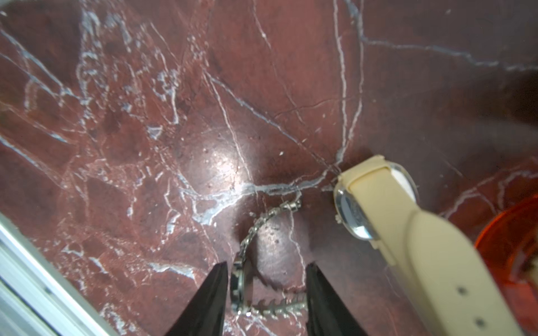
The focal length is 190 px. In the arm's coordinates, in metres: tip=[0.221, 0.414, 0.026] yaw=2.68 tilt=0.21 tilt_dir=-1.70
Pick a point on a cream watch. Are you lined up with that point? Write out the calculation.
Cream watch: at (378, 204)
Going straight down, the gripper lands at: (267, 250)
Offset right in the picture ≈ 0.042 m
Offset up in the picture ≈ 0.043 m
Picture right, in the arm's axes = (cos(yaw), sin(yaw)) = (cos(2.68), sin(2.68)) = (-0.895, 0.445)
Picture up, in the arm's axes = (-sin(yaw), cos(yaw)) = (-0.445, -0.895)
Move = offset right × picture right + offset up × picture up = 0.042 × (-0.895, 0.445) + 0.043 × (-0.445, -0.895) = (-0.057, -0.020) m
Goal = tip + move = (0.221, 0.414) + (-0.057, -0.020) = (0.164, 0.394) m
Distance to move = √((-0.057)² + (-0.020)²) = 0.060 m
Lined up (within 0.02 m)? 0.060 ≥ 0.02, so no
